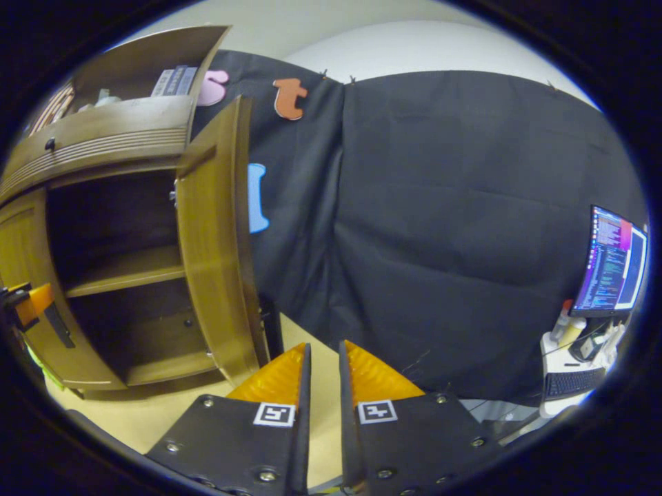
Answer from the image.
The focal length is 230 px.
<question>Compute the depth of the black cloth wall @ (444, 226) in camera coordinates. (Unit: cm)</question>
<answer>76.1</answer>
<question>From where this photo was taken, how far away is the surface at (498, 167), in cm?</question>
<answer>57.2</answer>
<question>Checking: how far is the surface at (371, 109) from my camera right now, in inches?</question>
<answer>38.9</answer>
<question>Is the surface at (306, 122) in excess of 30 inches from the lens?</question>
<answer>Yes</answer>
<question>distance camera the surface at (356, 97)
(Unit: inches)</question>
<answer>41.8</answer>
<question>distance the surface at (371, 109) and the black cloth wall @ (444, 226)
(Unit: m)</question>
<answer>0.836</answer>
